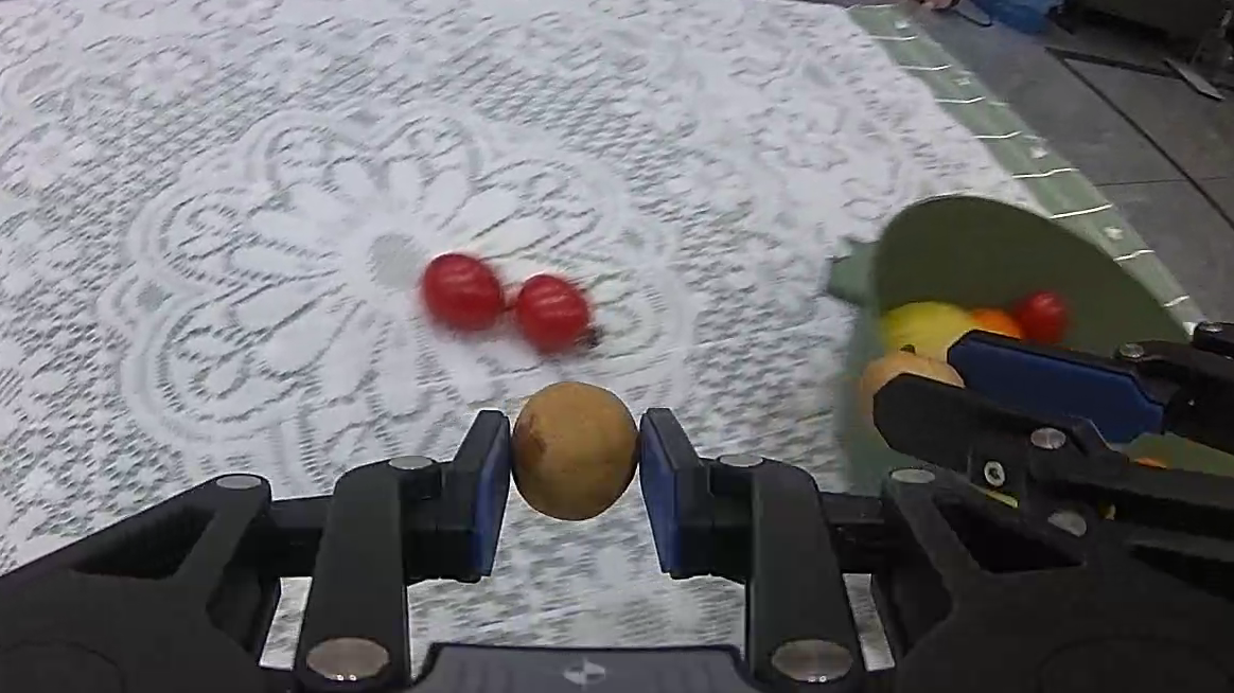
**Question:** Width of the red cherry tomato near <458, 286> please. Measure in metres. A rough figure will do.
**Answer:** Somewhere near 0.03 m.

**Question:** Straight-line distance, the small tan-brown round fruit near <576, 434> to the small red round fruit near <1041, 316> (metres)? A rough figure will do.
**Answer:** Just about 0.28 m.

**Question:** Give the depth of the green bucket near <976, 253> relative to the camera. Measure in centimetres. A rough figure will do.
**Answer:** 33 cm or so.

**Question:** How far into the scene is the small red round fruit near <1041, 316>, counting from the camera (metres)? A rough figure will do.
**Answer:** The small red round fruit near <1041, 316> sits about 0.33 m away.

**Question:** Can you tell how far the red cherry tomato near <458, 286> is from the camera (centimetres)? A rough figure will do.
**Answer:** It's about 31 cm away.

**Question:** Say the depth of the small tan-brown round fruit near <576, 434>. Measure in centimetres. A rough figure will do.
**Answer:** It's 15 cm away.

